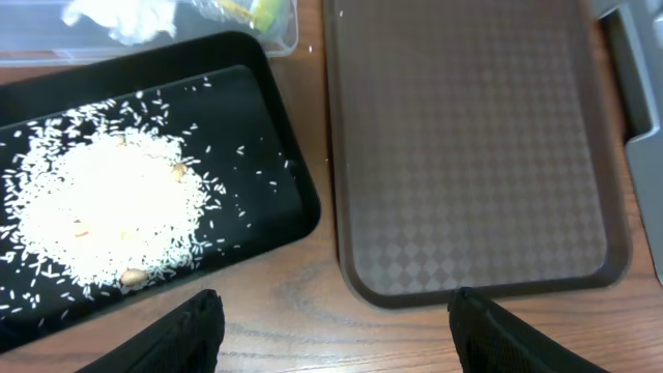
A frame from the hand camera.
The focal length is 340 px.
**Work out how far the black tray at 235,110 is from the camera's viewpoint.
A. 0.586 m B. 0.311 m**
B

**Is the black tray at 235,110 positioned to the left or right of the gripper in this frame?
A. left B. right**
A

